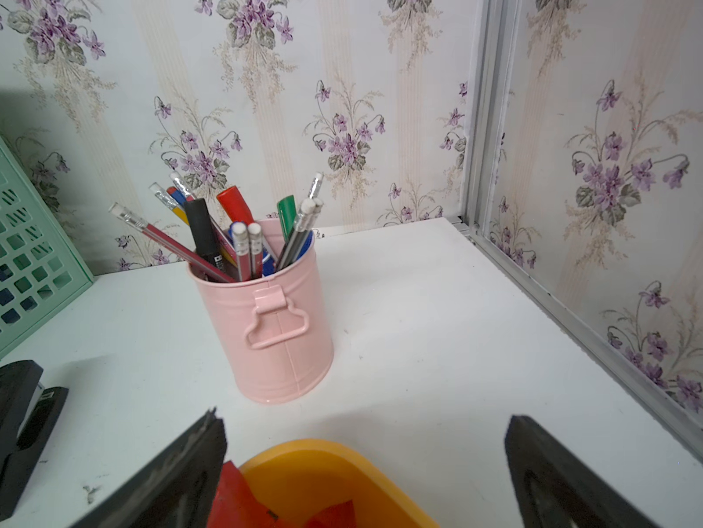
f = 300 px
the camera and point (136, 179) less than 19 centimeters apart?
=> No.
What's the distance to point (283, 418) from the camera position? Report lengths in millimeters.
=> Approximately 232 millimeters.
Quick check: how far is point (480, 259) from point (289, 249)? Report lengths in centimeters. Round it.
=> roughly 29 centimeters
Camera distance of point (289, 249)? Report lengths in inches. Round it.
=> I'd estimate 7 inches.
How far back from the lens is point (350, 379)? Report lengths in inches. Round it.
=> Around 10 inches.
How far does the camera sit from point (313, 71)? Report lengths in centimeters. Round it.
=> That's 40 centimeters.
